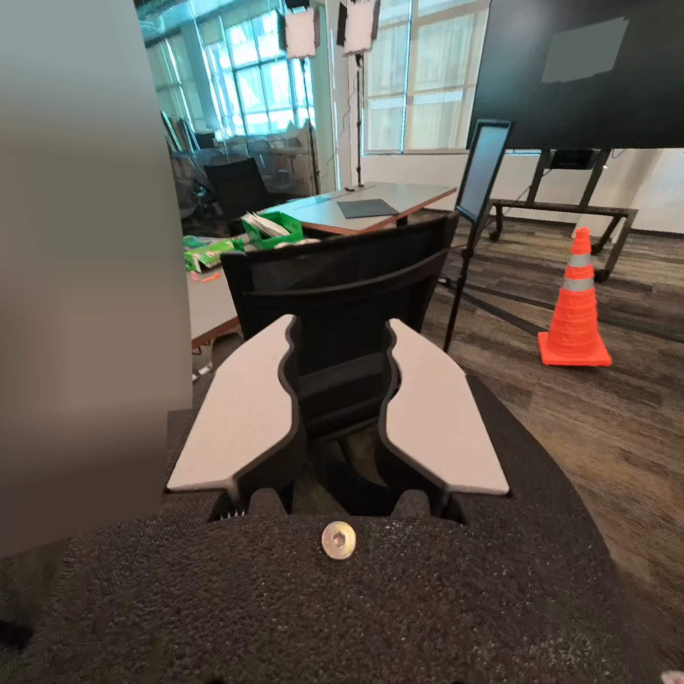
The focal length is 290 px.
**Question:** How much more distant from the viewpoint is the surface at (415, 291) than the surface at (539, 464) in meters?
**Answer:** Roughly 0.582 m.

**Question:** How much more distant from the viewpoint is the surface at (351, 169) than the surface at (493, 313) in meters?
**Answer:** Roughly 2.764 m.

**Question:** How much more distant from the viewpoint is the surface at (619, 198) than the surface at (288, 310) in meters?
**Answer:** Roughly 2.400 m.

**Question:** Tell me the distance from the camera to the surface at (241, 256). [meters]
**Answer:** 0.440 m.

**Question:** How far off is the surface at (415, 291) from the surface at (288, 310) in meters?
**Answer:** Best guess: 0.297 m.

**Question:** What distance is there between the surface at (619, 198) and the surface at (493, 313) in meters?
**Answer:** Estimated: 2.315 m.

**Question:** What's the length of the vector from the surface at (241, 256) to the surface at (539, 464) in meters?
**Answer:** ~0.453 m

